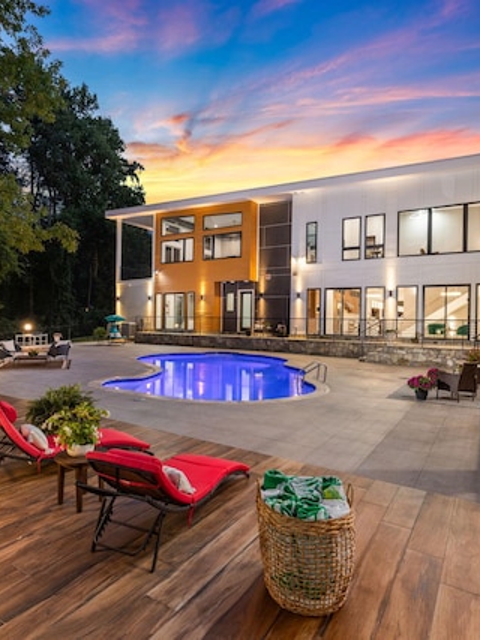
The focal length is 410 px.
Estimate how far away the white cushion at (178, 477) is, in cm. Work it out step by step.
Opposite edges: (165, 464), (192, 494)
True size ≈ 34.5 cm
Size in pixels = √((192 - 165)² + (494 - 464)²) = 40 px
Depth = focal length · true size / size in pixels = 410 · 34.5 / 40 = 353.6 cm
